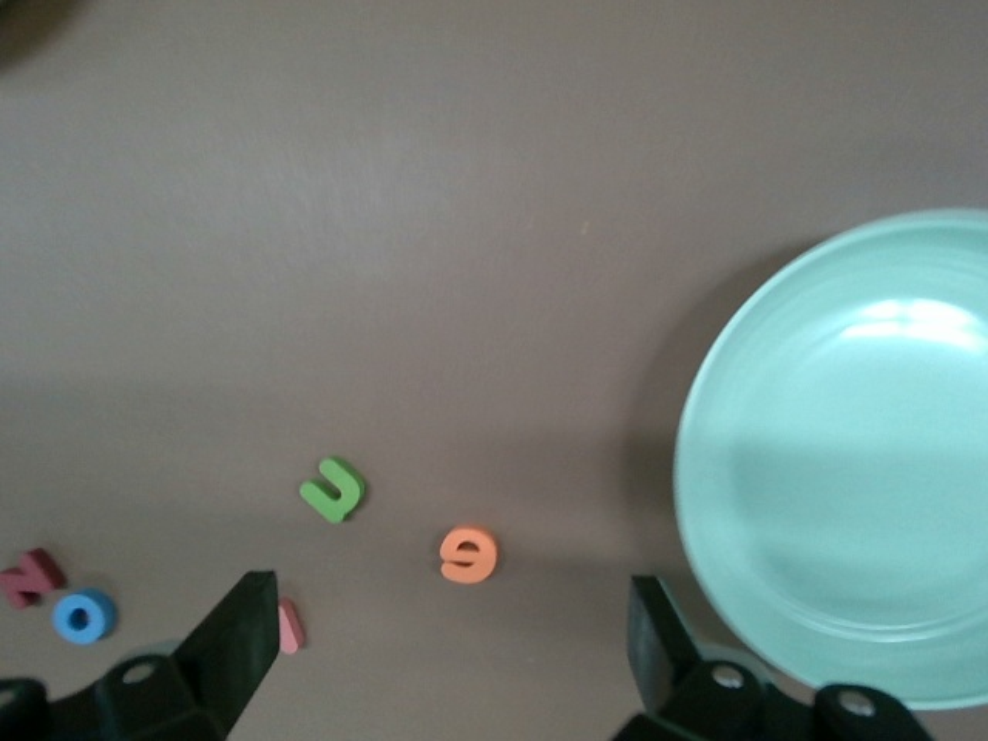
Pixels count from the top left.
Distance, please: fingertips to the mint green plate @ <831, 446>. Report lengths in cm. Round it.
18 cm.
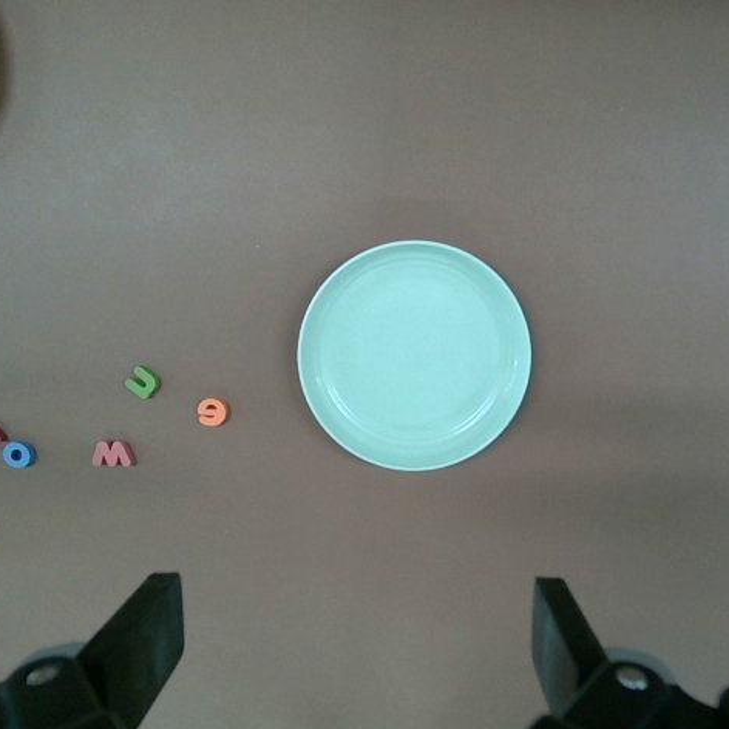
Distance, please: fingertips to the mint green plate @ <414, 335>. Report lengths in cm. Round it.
37 cm.
